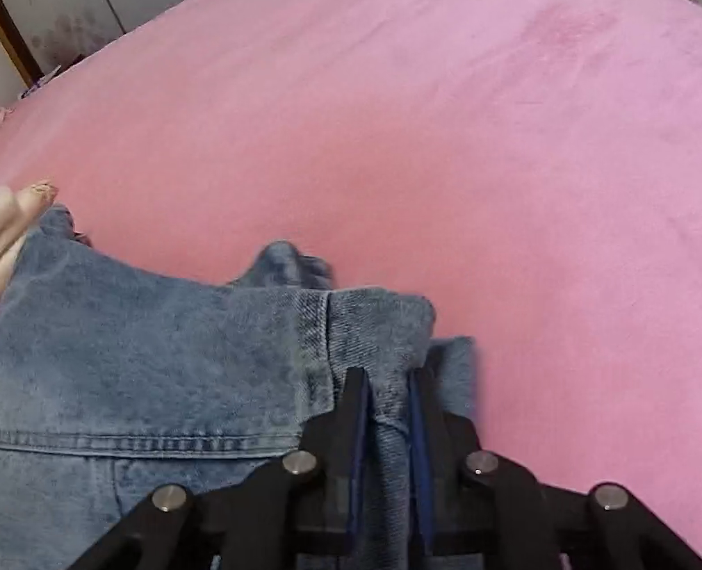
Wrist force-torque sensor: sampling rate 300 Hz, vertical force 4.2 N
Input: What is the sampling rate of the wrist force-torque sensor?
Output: The sampling rate is 300 Hz.
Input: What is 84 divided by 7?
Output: 84 divided by 7 is 12.
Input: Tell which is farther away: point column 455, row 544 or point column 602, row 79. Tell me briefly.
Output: The farther one is point column 602, row 79.
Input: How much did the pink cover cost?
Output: The photo can't tell.
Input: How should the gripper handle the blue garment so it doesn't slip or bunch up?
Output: Pinch a thick seam or edge firmly, then lift it slowly so the fabric can hang freely.
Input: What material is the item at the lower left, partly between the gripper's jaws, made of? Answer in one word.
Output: Denim
